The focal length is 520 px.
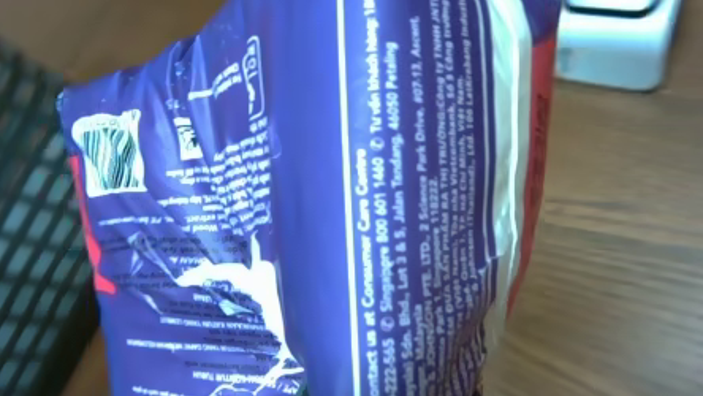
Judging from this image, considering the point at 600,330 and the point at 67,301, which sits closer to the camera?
the point at 600,330

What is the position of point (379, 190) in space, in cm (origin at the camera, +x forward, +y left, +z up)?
(6.1, -0.3, 0.1)

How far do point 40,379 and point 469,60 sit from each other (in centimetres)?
63.2

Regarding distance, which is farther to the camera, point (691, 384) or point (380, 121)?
point (691, 384)

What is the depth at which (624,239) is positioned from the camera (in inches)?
13.95

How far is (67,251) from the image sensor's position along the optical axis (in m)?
0.538

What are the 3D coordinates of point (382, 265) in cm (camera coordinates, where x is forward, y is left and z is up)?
(6.1, -0.4, -0.8)

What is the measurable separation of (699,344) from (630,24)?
0.219 metres

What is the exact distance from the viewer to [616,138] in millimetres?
381

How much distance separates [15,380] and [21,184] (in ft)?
0.670

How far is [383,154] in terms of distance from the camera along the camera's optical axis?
0.061 metres

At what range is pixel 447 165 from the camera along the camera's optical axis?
63 millimetres

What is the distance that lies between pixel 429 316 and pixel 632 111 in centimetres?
39.0

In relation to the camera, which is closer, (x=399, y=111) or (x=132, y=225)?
(x=399, y=111)

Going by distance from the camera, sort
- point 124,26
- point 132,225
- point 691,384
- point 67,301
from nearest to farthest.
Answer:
point 132,225, point 691,384, point 67,301, point 124,26

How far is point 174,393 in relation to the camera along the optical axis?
0.130 metres

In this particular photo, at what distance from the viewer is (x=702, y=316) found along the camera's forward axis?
1.039 ft

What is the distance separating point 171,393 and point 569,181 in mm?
340

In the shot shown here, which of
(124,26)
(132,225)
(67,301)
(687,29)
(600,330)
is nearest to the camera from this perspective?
(132,225)

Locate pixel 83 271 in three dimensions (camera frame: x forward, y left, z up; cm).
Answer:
(55.9, 27.9, -7.6)

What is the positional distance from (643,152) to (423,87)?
0.372 m

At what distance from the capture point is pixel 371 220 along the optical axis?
61mm

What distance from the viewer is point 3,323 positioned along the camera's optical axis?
50.6cm
